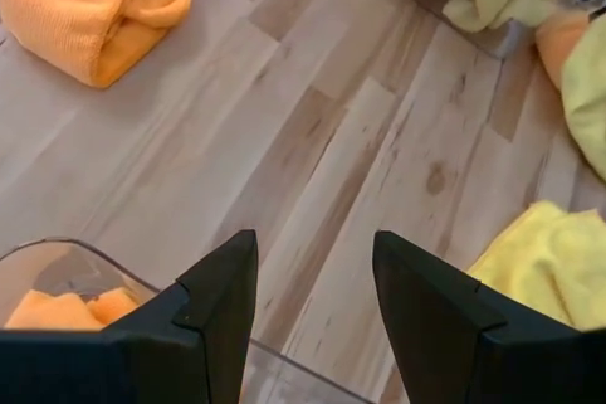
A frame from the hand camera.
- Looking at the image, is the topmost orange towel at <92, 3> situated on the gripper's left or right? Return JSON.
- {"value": "left"}
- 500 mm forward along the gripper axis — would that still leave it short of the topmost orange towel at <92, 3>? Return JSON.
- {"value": false}
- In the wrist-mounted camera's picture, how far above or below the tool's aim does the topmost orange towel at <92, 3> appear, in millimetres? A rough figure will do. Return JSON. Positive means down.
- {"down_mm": -76}
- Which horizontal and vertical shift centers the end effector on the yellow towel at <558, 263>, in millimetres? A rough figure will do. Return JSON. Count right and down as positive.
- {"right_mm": 227, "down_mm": 130}
